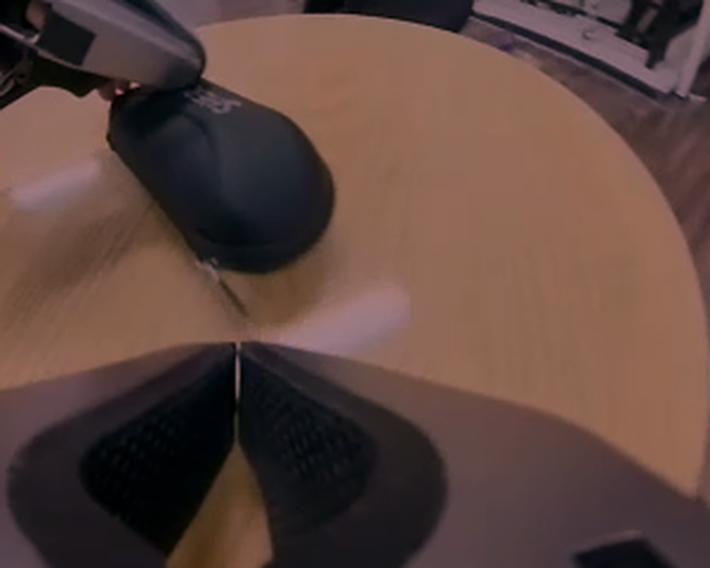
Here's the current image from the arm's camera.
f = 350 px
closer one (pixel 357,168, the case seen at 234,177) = the case seen at 234,177
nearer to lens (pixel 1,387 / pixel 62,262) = pixel 1,387
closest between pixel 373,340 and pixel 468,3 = pixel 373,340
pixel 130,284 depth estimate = 14.4 cm
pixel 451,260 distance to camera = 16.1 cm
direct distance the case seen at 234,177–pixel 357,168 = 8.4 cm
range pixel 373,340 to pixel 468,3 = 139.8 cm
